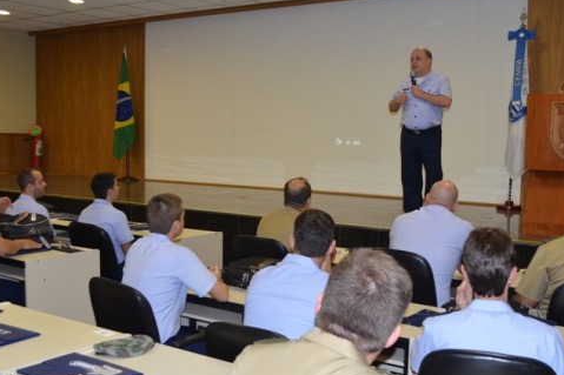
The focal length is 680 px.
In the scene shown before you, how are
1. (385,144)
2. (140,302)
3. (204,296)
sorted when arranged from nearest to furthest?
(140,302) → (204,296) → (385,144)

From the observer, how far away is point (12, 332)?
99.4 inches

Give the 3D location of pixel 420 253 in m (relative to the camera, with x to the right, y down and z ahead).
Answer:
(0.81, 0.39, 3.99)

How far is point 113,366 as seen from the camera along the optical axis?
7.19 ft

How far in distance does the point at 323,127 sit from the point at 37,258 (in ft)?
21.2

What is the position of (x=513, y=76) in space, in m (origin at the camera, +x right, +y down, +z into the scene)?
(2.72, -1.30, 8.03)

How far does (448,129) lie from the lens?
9.18 m

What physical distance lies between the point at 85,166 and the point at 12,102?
6.71 ft

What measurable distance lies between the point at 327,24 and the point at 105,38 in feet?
15.7

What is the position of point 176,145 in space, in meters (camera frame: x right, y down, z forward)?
(-1.85, -0.74, 12.00)

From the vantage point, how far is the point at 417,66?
6237 millimetres

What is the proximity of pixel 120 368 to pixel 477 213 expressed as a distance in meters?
6.41

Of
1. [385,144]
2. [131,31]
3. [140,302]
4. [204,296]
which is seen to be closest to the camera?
[140,302]

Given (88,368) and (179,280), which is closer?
(88,368)

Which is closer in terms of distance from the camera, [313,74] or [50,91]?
[313,74]

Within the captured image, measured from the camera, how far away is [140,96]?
12398 mm

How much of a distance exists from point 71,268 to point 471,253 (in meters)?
2.97

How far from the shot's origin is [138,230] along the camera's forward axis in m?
5.59

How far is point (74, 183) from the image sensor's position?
438 inches

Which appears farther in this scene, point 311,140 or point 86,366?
point 311,140

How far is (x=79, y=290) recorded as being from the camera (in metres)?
4.57

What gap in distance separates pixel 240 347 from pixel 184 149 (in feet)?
32.2

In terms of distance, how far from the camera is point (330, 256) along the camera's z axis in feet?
10.9
